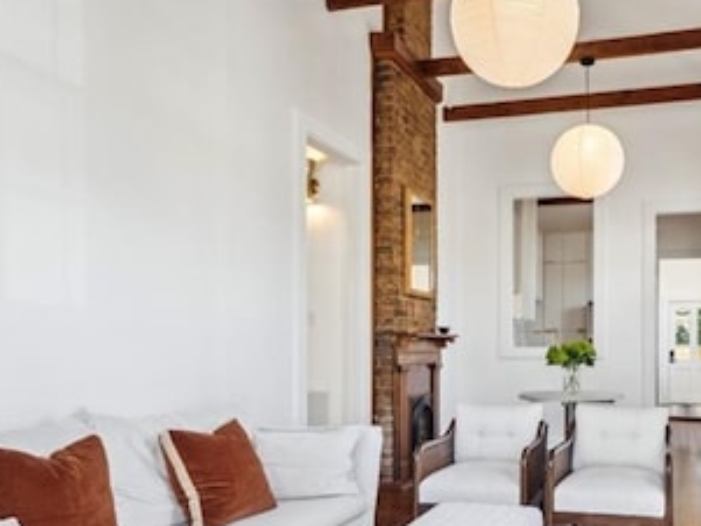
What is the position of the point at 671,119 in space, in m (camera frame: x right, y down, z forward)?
(3.17, -1.43, 6.93)

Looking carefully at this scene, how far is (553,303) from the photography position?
28.8ft

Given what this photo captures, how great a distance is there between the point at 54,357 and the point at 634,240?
5646 millimetres

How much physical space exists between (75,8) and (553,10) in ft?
6.19

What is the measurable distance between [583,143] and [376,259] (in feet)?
6.22

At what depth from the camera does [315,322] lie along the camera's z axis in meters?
5.59

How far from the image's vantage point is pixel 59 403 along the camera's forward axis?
115 inches

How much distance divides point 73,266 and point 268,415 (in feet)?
5.21

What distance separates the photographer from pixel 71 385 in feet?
9.75

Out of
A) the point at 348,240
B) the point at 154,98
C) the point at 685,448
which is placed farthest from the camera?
the point at 685,448

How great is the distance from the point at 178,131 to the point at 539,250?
5.62 meters

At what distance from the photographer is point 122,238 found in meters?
3.29

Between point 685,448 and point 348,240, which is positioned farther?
point 685,448

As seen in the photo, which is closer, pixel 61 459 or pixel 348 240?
pixel 61 459

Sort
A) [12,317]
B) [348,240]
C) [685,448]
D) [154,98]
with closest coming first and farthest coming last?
[12,317] < [154,98] < [348,240] < [685,448]

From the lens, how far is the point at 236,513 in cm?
273

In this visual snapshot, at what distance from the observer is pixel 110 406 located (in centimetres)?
315

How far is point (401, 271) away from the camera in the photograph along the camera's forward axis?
570 cm

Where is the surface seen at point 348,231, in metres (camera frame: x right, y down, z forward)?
(0.02, -0.21, 5.46)

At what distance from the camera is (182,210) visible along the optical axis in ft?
12.1

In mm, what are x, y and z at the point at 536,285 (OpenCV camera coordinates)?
(2088, 241, 7962)

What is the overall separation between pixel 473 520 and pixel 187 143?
89.0 inches

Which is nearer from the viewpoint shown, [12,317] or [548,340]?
[12,317]
